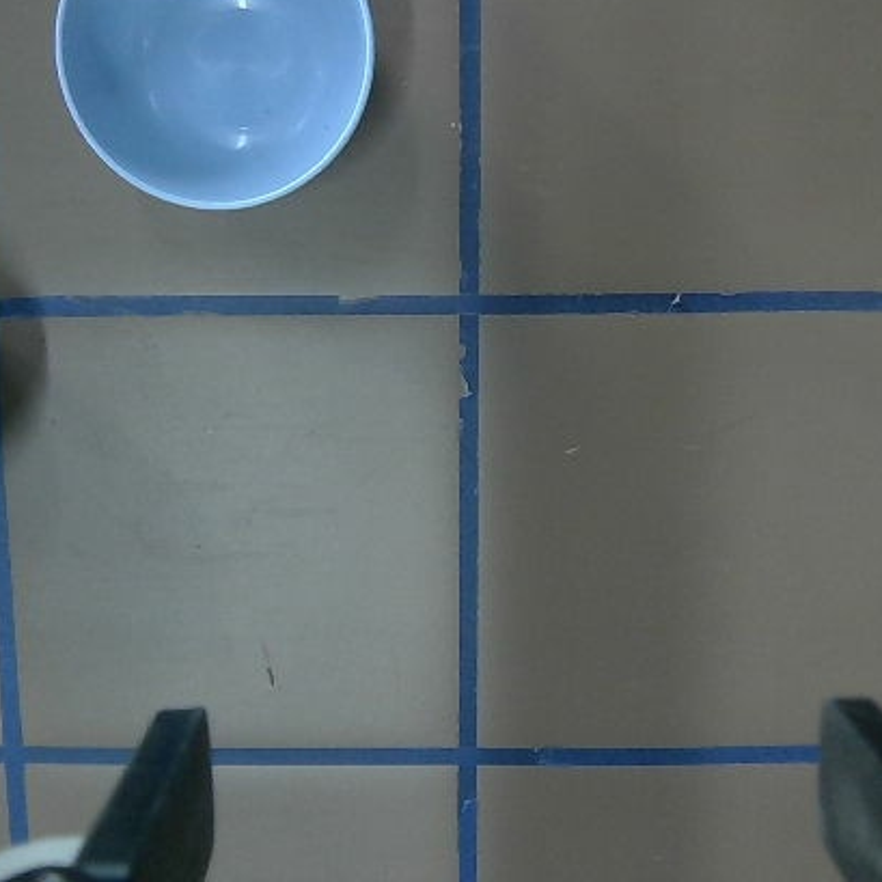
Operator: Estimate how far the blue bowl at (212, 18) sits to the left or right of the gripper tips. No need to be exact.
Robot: 5 inches to the left
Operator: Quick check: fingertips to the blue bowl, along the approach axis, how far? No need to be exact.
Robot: 13 inches
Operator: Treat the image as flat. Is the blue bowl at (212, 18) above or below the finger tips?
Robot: above
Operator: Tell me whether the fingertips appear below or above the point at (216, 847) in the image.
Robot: above
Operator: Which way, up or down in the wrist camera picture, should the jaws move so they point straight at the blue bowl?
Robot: up
